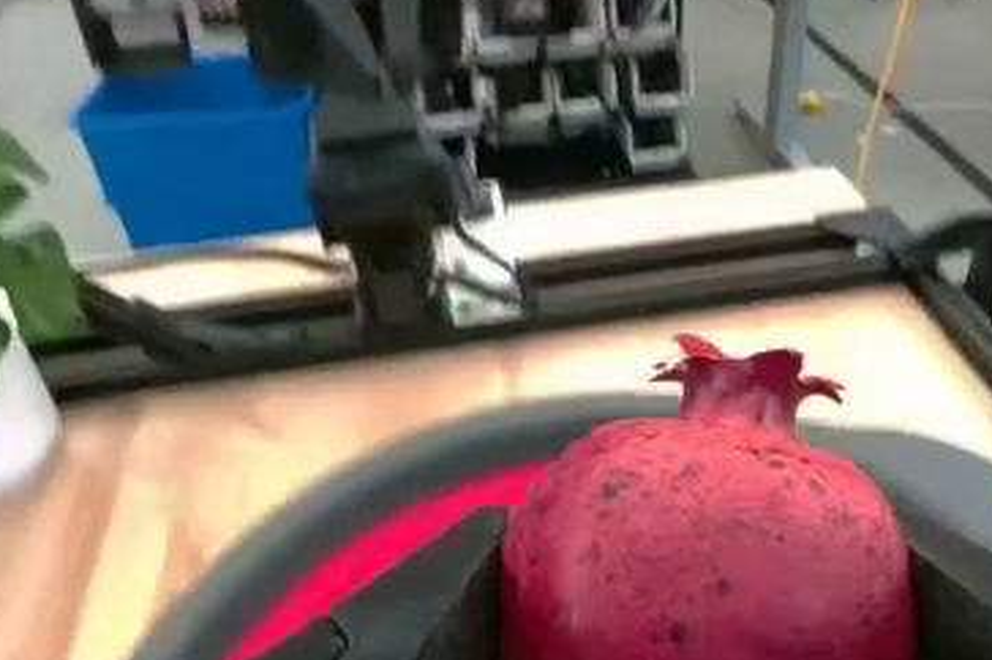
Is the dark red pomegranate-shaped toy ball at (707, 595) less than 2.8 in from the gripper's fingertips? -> yes
